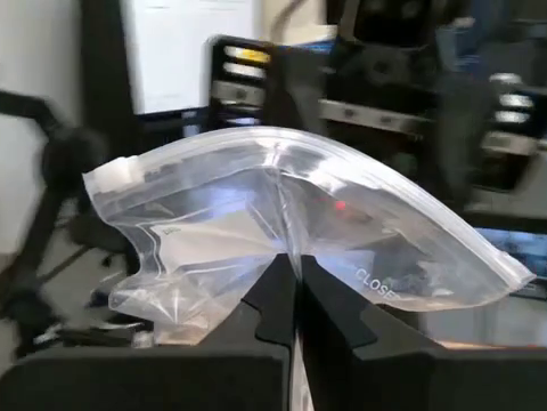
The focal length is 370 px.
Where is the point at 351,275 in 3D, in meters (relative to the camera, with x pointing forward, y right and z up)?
(0.121, 0.025, -0.023)

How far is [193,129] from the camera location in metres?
2.710

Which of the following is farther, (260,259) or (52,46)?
(52,46)

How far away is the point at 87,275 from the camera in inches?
84.97

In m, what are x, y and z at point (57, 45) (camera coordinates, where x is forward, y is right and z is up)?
(2.229, -1.344, 0.996)

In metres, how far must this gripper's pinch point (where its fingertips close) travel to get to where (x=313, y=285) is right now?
0.026

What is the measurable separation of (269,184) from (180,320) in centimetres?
5.7

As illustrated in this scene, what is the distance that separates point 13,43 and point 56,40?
23.9cm

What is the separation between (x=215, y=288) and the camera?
0.124 metres

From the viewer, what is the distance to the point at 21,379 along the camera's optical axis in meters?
0.034

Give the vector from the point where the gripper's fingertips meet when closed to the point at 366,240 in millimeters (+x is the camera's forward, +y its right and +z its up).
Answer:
(12, 23, 8)

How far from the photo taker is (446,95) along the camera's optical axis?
17.6 centimetres

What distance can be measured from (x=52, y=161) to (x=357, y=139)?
49.4 centimetres

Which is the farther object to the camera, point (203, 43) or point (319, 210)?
point (203, 43)

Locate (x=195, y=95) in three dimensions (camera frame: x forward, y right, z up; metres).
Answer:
(2.613, -0.558, 0.785)

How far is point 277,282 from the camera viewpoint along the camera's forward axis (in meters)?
0.085

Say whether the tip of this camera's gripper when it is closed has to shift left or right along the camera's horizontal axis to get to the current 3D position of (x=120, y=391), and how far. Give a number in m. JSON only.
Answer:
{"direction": "left", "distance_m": 0.022}

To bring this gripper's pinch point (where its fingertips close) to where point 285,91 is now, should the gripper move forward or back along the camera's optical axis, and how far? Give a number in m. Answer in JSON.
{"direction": "forward", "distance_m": 0.072}

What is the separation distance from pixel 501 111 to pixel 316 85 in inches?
3.83

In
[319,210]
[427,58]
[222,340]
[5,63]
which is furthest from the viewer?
[5,63]

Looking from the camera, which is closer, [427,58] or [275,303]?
[275,303]

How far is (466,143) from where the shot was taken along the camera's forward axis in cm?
17.5

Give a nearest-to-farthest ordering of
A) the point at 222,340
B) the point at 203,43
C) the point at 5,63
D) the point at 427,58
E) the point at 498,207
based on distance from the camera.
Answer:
1. the point at 222,340
2. the point at 427,58
3. the point at 498,207
4. the point at 5,63
5. the point at 203,43

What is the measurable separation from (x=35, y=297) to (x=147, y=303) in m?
0.579

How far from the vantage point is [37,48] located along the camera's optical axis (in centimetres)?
215.9

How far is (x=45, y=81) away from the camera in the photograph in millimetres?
2241

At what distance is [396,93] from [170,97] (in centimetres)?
254.5
